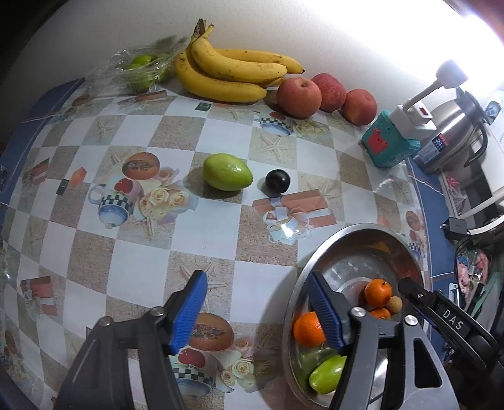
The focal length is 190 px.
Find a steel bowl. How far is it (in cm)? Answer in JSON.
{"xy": [363, 252], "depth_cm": 22.3}
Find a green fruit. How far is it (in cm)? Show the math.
Pixel: (224, 171)
Edges: (203, 172), (250, 172)
Span in pixels = 250 - 203 = 47 px
Real span ≈ 4.9 cm
Distance = focal length × real span / span in pixels = 190 × 4.9 / 47 = 19.8 cm
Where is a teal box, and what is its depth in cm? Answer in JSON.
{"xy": [387, 147], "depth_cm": 25.6}
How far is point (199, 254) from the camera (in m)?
0.187
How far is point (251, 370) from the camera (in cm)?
15.6
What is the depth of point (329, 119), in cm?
31.2
